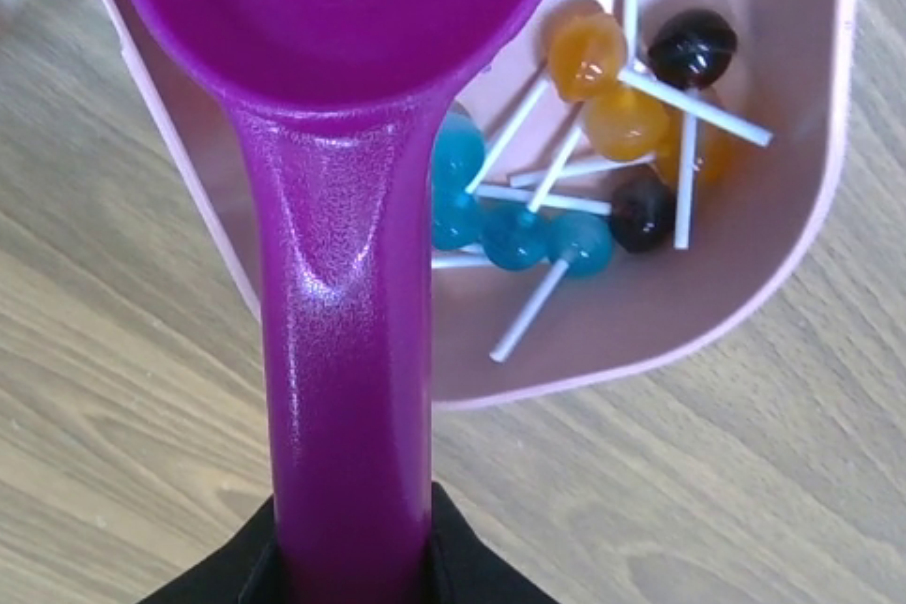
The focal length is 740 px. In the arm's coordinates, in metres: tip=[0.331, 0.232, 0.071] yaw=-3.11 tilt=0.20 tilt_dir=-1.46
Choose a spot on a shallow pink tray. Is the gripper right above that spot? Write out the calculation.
Shallow pink tray: at (621, 321)
Where the gripper would land: (361, 497)
Error right in the picture ≈ 0.054 m
Error up in the picture ≈ 0.025 m
Picture right, in the arm's axes = (cos(yaw), sin(yaw)) = (cos(-3.11), sin(-3.11)) = (-1.000, -0.032)
Picture up, in the arm's axes = (-sin(yaw), cos(yaw)) = (0.032, -1.000)
Move = error right × picture right + error up × picture up = 0.054 × (-1.000, -0.032) + 0.025 × (0.032, -1.000) = (-0.053, -0.027) m
Goal = tip + move = (0.331, 0.232) + (-0.053, -0.027) = (0.278, 0.205) m
Distance to move = √((-0.053)² + (-0.027)²) = 0.059 m
Lined up (within 0.02 m)? 0.059 ≥ 0.02, so no
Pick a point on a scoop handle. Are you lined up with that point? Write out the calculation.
Scoop handle: at (338, 179)
Where the gripper would land: (361, 497)
Error right in the picture ≈ 0.000 m
Error up in the picture ≈ 0.074 m
Picture right, in the arm's axes = (cos(yaw), sin(yaw)) = (cos(-3.11), sin(-3.11)) = (-1.000, -0.032)
Picture up, in the arm's axes = (-sin(yaw), cos(yaw)) = (0.032, -1.000)
Move = error right × picture right + error up × picture up = 0.000 × (-1.000, -0.032) + 0.074 × (0.032, -1.000) = (0.002, -0.074) m
Goal = tip + move = (0.331, 0.232) + (0.002, -0.074) = (0.333, 0.158) m
Distance to move = √(0.002² + (-0.074)²) = 0.074 m
Lined up (within 0.02 m)? 0.074 ≥ 0.02, so no
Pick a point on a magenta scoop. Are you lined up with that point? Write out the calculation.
Magenta scoop: at (334, 49)
Where the gripper would land: (361, 497)
Error right in the picture ≈ 0.001 m
Error up in the picture ≈ 0.087 m
Picture right, in the arm's axes = (cos(yaw), sin(yaw)) = (cos(-3.11), sin(-3.11)) = (-1.000, -0.032)
Picture up, in the arm's axes = (-sin(yaw), cos(yaw)) = (0.032, -1.000)
Move = error right × picture right + error up × picture up = 0.001 × (-1.000, -0.032) + 0.087 × (0.032, -1.000) = (0.002, -0.087) m
Goal = tip + move = (0.331, 0.232) + (0.002, -0.087) = (0.333, 0.145) m
Distance to move = √(0.002² + (-0.087)²) = 0.087 m
Lined up (within 0.02 m)? 0.087 ≥ 0.02, so no
